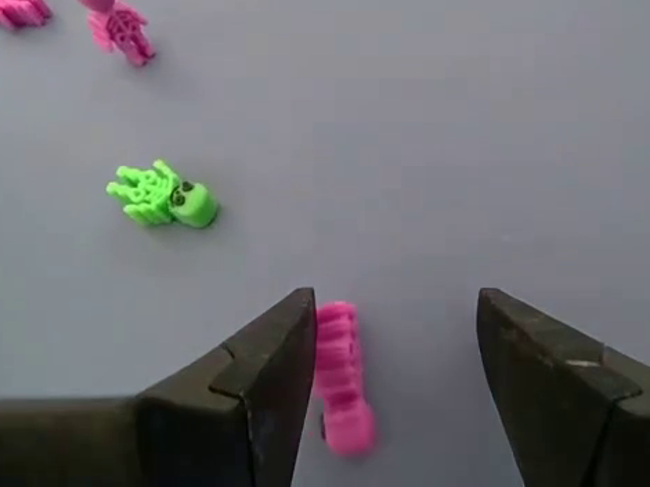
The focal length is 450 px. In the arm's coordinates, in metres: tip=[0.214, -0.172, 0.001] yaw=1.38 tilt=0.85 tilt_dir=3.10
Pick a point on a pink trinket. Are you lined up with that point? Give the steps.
Pink trinket: pixel (343, 377)
Spot straight below the gripper: (400, 325)
Error right in the picture: about -0.014 m
Error up in the picture: about -0.014 m
Picture right, in the arm's axes = (cos(yaw), sin(yaw)) = (cos(1.38), sin(1.38)) = (0.190, 0.982)
Picture up, in the arm's axes = (-sin(yaw), cos(yaw)) = (-0.982, 0.190)
Move = error right * picture right + error up * picture up = -0.014 * (0.190, 0.982) + (-0.014) * (-0.982, 0.190) = (0.011, -0.016) m
Target = tip + move = (0.214, -0.172) + (0.011, -0.016) = (0.225, -0.188) m
Length of the move = sqrt(0.011^2 + (-0.016)^2) = 0.019 m
Lined up (within 0.02 m)? 0.019 < 0.02, so yes
